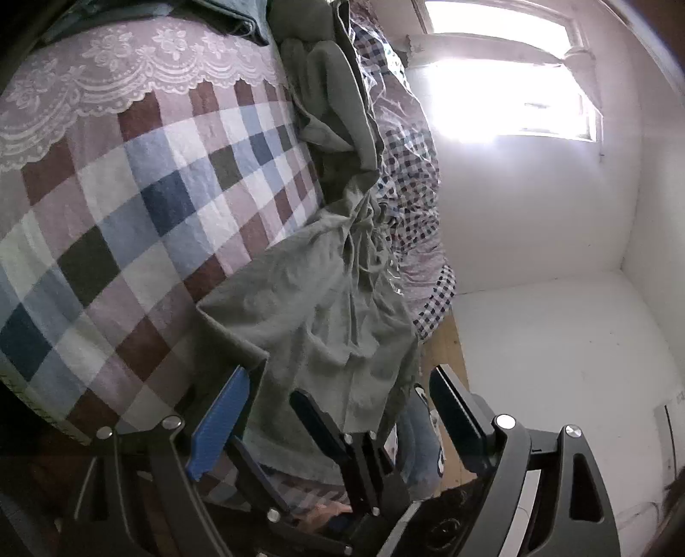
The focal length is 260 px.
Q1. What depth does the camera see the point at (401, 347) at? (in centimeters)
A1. 50.1 centimeters.

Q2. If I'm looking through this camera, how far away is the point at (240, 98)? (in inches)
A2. 5.5 inches.

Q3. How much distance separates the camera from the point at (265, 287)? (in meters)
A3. 0.172 meters.

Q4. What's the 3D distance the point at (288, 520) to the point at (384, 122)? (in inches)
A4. 38.5 inches.

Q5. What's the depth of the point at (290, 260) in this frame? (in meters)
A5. 0.203 meters.

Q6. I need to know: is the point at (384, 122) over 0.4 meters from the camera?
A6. Yes.

